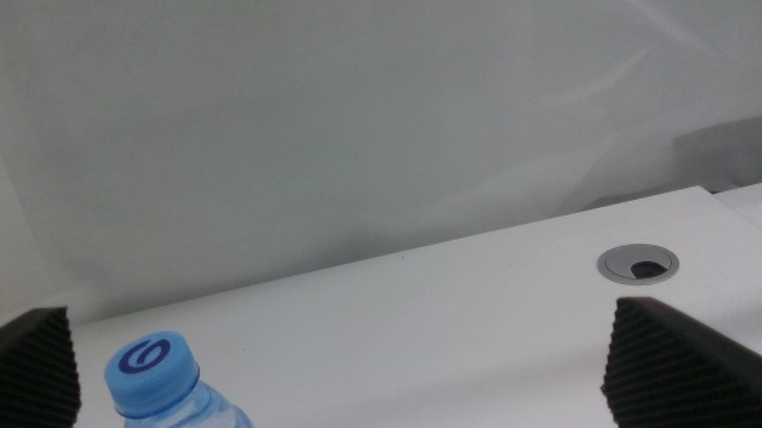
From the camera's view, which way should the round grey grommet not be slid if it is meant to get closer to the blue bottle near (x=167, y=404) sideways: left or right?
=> right
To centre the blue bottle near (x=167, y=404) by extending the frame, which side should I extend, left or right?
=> left
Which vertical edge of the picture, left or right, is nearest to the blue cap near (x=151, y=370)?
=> left
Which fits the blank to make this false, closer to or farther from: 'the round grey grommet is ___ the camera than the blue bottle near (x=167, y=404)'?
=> closer to
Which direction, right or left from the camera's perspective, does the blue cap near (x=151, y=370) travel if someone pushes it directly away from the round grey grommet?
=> left
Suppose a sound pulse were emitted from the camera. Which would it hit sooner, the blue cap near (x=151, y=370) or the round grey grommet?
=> the blue cap
